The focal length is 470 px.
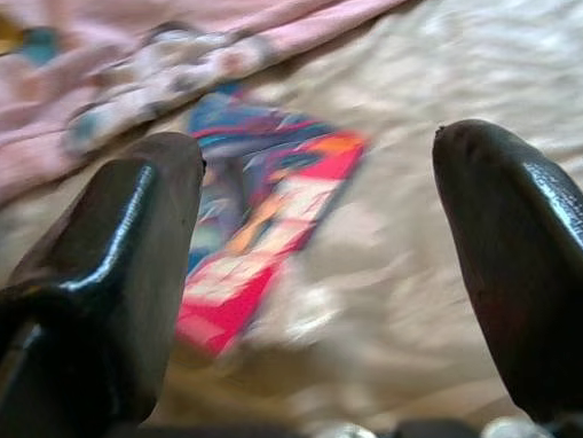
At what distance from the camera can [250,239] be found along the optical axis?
1.084 feet

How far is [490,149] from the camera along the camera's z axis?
0.074m

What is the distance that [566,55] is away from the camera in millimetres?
463

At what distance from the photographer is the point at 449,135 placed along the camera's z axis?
0.091 meters

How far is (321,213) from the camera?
13.52 inches

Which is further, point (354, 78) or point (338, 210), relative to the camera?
point (354, 78)

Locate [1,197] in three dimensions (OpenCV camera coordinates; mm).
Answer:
(-224, -17, 369)

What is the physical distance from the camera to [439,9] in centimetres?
51.8

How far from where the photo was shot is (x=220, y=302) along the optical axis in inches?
11.89

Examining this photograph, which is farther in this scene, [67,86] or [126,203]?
[67,86]

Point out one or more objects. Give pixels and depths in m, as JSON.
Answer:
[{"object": "magazine", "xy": [266, 219], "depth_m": 0.340}]

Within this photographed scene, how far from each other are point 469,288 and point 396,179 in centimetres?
29.7

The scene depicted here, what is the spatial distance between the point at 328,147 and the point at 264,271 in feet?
0.408

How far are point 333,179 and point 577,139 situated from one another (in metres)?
0.225

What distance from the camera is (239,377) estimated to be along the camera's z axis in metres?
0.306

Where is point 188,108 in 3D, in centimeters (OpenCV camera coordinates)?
(-9.0, -9.7, 40.8)

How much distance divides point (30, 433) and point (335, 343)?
10.31 inches

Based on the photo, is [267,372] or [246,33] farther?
[246,33]
